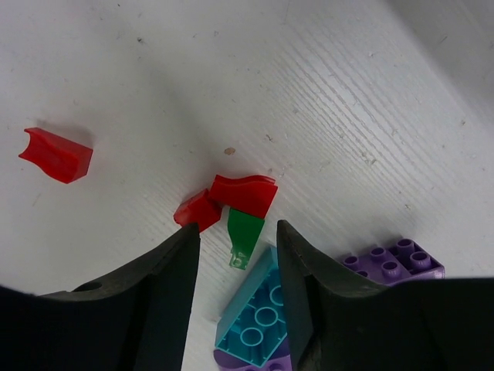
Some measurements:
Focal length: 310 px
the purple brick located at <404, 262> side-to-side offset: Right by 9.1 cm
